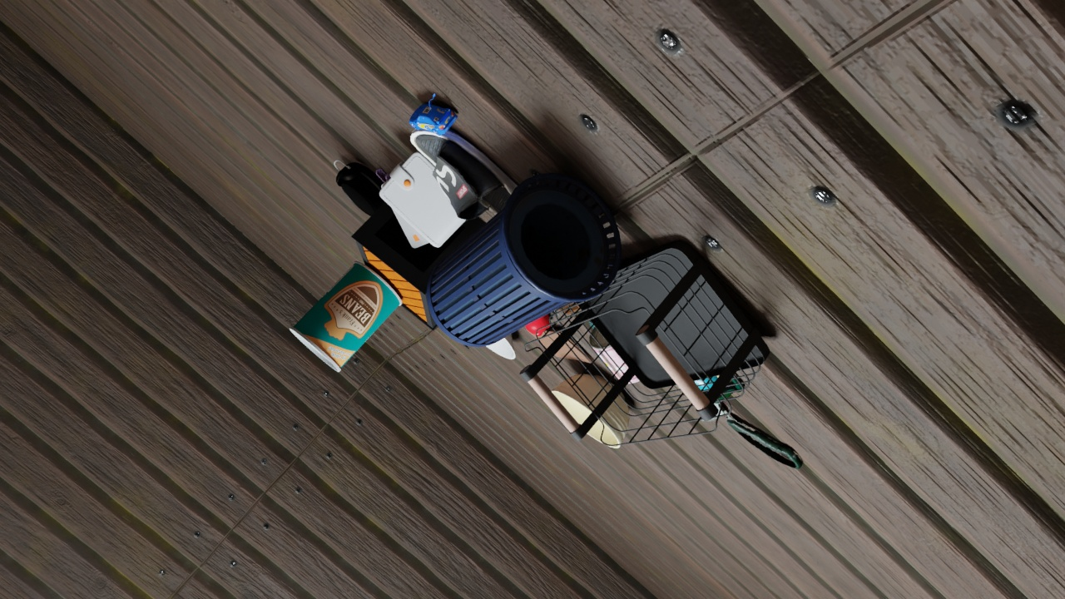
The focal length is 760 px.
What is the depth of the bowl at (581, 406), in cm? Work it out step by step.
Edge pixels: (565, 379), (623, 443)
Actual span ~ 14.9 cm
Span in the image = sqrt((623 - 565)**2 + (443 - 379)**2) = 86 px
Distance = focal length * actual span / span in the image = 760 * 14.9 / 86 = 131.7 cm
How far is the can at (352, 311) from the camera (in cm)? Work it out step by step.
Edge pixels: (381, 277), (312, 352)
Actual span ~ 15.9 cm
Span in the image = sqrt((381 - 312)**2 + (352 - 277)**2) = 102 px
Distance = focal length * actual span / span in the image = 760 * 15.9 / 102 = 118.5 cm
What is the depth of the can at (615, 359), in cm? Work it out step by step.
Edge pixels: (591, 328), (636, 383)
Actual span ~ 9.7 cm
Span in the image = sqrt((636 - 591)**2 + (383 - 328)**2) = 71 px
Distance = focal length * actual span / span in the image = 760 * 9.7 / 71 = 103.8 cm
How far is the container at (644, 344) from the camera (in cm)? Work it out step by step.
Edge pixels: (558, 419), (737, 296)
Actual span ~ 23.8 cm
Span in the image = sqrt((737 - 558)**2 + (419 - 296)**2) = 217 px
Distance = focal length * actual span / span in the image = 760 * 23.8 / 217 = 83.4 cm
